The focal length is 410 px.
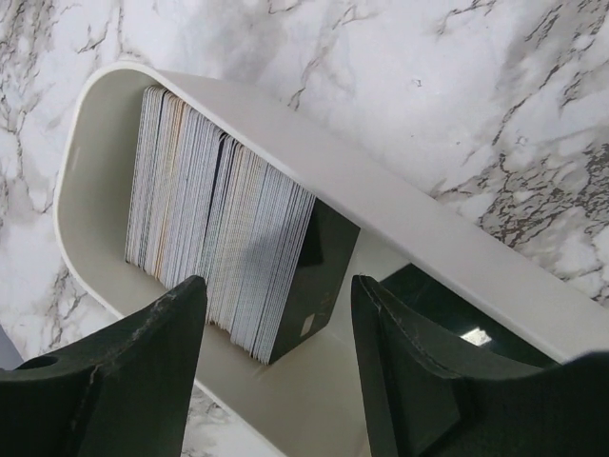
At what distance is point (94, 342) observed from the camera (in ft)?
0.280

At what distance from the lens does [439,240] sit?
138mm

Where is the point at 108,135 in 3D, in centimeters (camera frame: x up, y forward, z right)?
(4.1, 17.9, -8.6)

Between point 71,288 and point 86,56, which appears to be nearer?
point 86,56

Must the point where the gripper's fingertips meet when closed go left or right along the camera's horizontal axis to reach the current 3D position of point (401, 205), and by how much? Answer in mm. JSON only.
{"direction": "right", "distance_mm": 44}

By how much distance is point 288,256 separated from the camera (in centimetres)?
16.1

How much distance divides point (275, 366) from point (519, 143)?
0.143 m

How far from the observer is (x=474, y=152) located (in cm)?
17.7

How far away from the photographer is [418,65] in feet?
0.586

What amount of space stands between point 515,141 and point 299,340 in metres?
0.129

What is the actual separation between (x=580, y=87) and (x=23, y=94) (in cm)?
33.3

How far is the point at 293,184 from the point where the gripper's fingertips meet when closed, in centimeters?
3.7

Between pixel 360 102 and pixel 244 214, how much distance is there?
7.8 centimetres

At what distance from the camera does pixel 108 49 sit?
0.810ft

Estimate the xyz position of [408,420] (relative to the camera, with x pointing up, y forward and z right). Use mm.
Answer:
(-37, 78, 20)

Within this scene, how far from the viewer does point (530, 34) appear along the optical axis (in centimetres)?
16.0

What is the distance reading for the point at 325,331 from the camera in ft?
0.731

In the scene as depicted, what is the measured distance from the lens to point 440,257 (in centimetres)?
12.3

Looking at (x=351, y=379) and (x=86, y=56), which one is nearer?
(x=351, y=379)

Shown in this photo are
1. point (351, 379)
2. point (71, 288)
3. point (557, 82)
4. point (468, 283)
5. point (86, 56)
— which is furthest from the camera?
point (71, 288)

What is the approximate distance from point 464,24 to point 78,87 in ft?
0.762

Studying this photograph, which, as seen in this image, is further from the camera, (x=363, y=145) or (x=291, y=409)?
(x=363, y=145)

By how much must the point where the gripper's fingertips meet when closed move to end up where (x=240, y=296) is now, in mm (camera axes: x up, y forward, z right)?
(-8, 27, -19)

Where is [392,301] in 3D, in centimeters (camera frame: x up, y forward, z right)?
(-2.1, 11.7, 2.5)

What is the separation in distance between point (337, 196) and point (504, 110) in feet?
0.306

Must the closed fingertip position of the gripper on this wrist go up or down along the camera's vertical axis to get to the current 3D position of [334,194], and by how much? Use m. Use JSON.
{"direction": "up", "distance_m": 0.031}

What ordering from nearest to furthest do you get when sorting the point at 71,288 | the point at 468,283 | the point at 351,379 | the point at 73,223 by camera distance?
the point at 468,283, the point at 73,223, the point at 351,379, the point at 71,288
